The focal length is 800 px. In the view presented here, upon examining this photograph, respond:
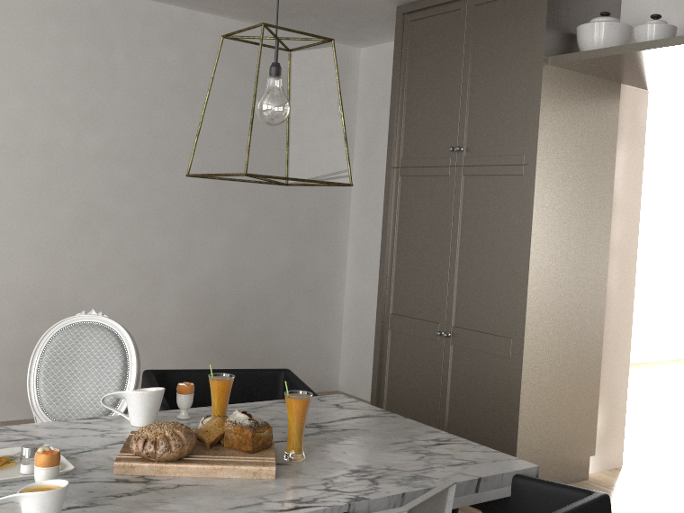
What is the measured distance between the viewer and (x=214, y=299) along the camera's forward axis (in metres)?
4.95

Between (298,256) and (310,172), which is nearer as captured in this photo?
(310,172)

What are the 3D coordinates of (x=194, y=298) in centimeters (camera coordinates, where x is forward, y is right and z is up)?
(487, -90, -25)

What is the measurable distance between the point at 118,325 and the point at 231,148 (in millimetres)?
2463

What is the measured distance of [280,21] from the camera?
4842mm

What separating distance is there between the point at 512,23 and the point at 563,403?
5.89 ft

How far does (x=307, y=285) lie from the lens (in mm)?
5350

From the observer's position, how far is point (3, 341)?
423 centimetres

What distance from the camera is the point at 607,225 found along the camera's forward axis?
386 cm

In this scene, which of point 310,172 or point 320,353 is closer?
point 310,172

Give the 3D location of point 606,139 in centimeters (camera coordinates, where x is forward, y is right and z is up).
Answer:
(381, 127, 56)

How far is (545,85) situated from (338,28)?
5.91 feet

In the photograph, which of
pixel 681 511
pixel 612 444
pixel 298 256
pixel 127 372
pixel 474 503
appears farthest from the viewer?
pixel 298 256

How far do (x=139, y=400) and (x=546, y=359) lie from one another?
83.0 inches

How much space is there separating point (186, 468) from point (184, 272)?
10.1 feet

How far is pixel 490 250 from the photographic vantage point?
3781 mm

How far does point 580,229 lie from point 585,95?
2.05ft

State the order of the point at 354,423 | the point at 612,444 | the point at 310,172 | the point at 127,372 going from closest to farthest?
the point at 310,172, the point at 354,423, the point at 127,372, the point at 612,444

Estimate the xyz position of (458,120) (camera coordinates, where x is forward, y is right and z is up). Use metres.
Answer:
(3.96, 0.58, 0.68)

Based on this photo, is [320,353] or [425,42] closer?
[425,42]

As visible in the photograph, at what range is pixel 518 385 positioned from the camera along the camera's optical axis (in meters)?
3.58

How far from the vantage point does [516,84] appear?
12.0ft

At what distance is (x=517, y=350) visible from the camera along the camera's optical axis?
141 inches
